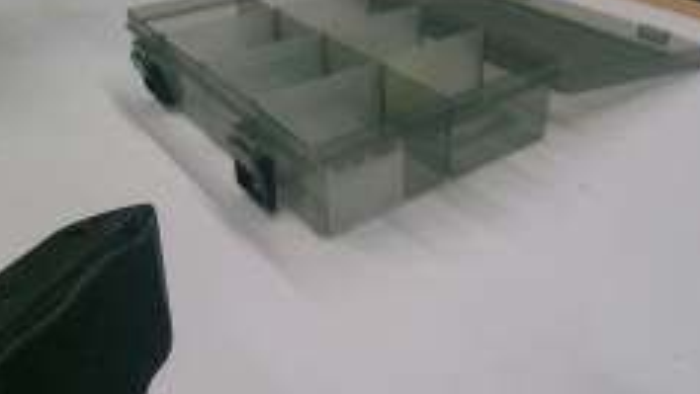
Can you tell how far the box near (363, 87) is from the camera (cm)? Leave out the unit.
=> 28.2
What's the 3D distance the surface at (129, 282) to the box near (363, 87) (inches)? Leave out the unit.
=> 8.3
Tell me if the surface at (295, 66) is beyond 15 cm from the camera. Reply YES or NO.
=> YES.
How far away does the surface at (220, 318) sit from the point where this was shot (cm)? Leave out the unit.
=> 21.9
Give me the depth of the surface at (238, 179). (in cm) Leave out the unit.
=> 27.1
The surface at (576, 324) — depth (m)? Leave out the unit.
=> 0.203
